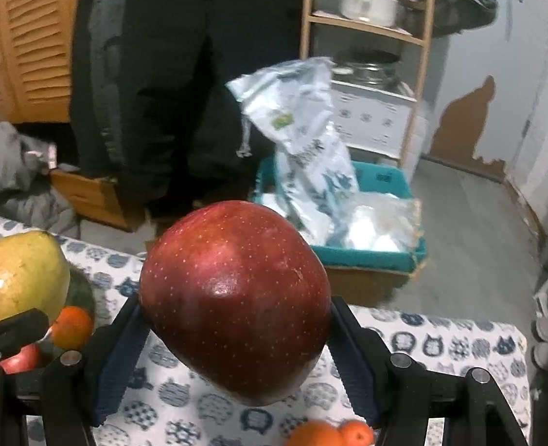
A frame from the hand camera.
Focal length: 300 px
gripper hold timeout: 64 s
### which is deeper the spot seen at (176, 54) or the cat-print cloth seen at (200, 444)
the spot seen at (176, 54)

### what's the real distance the red apple seen at (234, 303) to the cat-print cloth seen at (200, 444)
roughly 306 mm

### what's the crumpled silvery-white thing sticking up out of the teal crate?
a plastic bag

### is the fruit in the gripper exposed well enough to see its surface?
Yes, it's lit well enough to see the speckled skin.

### Length of the straight line joining the pot seen at (370, 3) and the spot seen at (176, 54)?
roughly 463 mm

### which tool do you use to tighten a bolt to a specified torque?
a torque wrench

### How far is the point at (207, 99) from the point at (236, 126)?
roughly 88 mm

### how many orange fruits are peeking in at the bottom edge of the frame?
two

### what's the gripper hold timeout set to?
64 s

